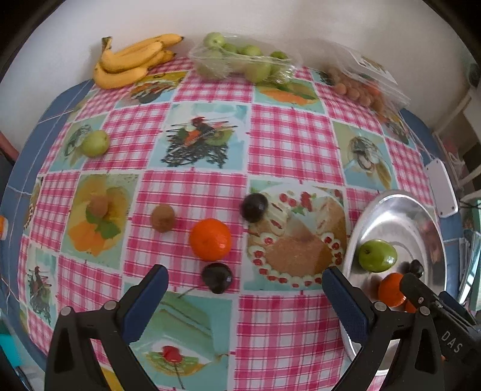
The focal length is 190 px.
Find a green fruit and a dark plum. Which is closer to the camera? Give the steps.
Green fruit: pixel (96, 143), depth ≈ 17.5 cm
Dark plum: pixel (215, 277), depth ≈ 14.6 cm
Comparison: 14.6 < 17.5
Closer: dark plum
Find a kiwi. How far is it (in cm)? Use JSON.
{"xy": [162, 218], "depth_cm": 15.6}
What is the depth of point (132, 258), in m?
0.161
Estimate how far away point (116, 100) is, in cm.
23.9
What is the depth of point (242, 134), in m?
0.218
